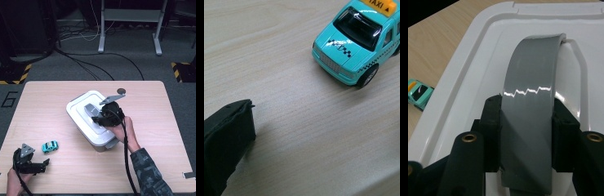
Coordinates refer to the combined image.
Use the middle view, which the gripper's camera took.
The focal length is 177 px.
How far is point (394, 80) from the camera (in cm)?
11.8
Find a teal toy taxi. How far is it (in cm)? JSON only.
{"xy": [364, 38], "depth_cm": 10.4}
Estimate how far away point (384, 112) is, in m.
0.109
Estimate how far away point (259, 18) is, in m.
0.142
